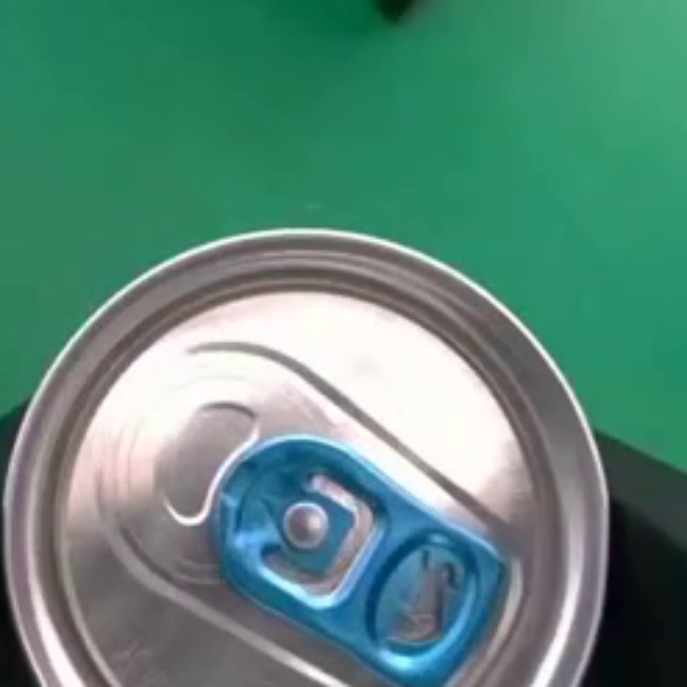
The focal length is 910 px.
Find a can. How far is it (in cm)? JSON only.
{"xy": [310, 493], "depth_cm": 7.8}
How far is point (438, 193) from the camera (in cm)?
24.5
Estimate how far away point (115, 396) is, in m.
0.079
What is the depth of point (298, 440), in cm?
7.7
